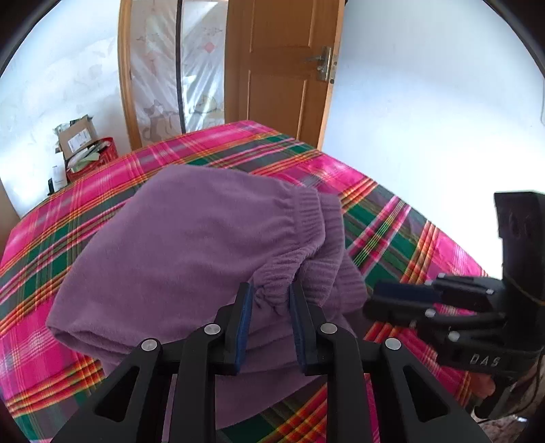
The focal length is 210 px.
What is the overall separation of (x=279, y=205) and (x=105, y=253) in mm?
159

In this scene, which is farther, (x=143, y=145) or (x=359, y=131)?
(x=143, y=145)

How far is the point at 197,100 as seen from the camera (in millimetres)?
1385

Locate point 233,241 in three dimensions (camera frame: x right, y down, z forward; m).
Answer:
(-0.031, 0.006, 0.167)

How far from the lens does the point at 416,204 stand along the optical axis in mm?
1014

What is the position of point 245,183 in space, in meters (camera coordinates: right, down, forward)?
(-0.027, -0.053, 0.212)

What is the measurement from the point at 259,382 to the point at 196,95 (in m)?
1.842

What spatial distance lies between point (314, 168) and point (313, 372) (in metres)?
0.352

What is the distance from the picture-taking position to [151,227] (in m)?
0.149

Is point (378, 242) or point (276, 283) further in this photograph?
point (378, 242)

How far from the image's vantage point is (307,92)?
880 mm

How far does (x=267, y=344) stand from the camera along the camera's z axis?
12.7 centimetres

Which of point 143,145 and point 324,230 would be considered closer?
point 324,230

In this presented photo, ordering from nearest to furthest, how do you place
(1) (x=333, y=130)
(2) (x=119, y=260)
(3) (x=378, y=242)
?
(2) (x=119, y=260)
(3) (x=378, y=242)
(1) (x=333, y=130)

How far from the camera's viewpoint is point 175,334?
0.113 m

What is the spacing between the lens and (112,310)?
0.329ft

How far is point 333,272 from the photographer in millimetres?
159

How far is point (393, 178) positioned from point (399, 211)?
0.926 meters

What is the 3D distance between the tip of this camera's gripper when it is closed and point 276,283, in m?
0.012

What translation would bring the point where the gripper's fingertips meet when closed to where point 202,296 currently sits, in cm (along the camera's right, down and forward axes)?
(-4.8, 0.9, 0.6)

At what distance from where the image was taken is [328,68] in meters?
0.708

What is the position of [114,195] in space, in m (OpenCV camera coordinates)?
(-0.273, -0.067, 0.287)

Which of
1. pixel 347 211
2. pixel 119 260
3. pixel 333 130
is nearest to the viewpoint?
pixel 119 260

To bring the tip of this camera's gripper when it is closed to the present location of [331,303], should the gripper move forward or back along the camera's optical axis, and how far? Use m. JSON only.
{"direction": "forward", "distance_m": 0.023}

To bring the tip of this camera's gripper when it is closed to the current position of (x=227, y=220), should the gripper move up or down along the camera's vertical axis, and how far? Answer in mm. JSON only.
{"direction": "up", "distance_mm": 47}

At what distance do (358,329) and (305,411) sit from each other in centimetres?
9.1

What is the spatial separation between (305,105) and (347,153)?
0.411 meters
